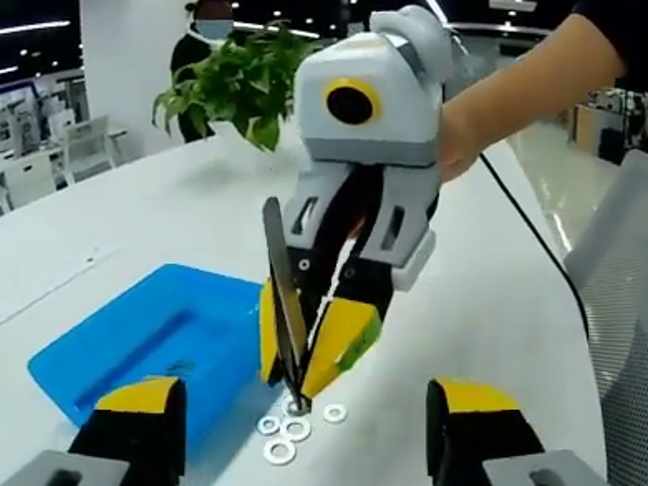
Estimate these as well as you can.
[request] Give me the range from the camera to the spot at pixel (292, 344). Measure in cm. Round it.
[reply] 14cm
[request] At what distance from the camera does the spot at pixel (222, 388) appear (cm)? Round it.
[reply] 21cm
[request] Could you estimate how far the spot at pixel (198, 52) is from the camera (cm)? Round it.
[reply] 142cm
[request] As seen in the photo, which lies farther from the camera: the spot at pixel (377, 111) or the spot at pixel (24, 281)?
[reply] The spot at pixel (24, 281)
[request] How far back from the lens is the spot at pixel (463, 186) (cm)? Round it.
[reply] 62cm
